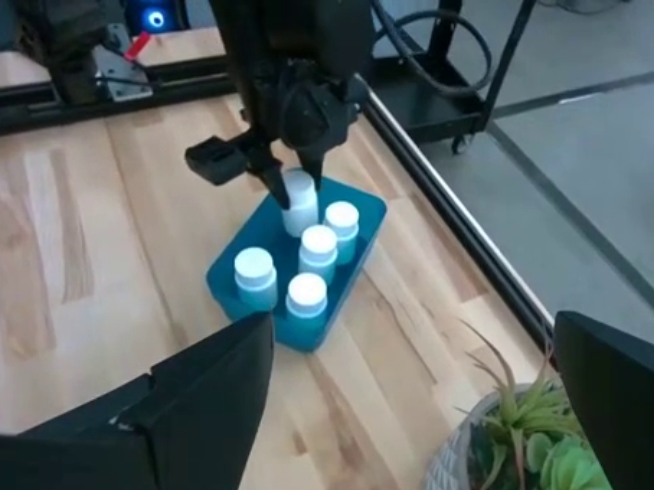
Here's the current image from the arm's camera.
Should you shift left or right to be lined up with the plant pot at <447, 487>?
That's right.
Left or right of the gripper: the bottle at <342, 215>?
Should be left.
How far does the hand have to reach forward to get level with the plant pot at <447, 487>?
The plant pot at <447, 487> is 160 mm ahead.
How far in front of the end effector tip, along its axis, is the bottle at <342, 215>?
390 mm.
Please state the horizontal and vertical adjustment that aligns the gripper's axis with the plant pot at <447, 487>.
It's 36 mm to the right and 218 mm down in the gripper's frame.
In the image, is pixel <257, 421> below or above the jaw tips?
In the image, pixel <257, 421> is below the jaw tips.
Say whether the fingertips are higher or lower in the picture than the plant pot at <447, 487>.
In the picture, the fingertips appear higher than the plant pot at <447, 487>.
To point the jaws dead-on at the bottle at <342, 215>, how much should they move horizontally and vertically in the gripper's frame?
The in-plane displacement from the gripper axis to the bottle at <342, 215> amounts to 54 mm to the left and 80 mm down.
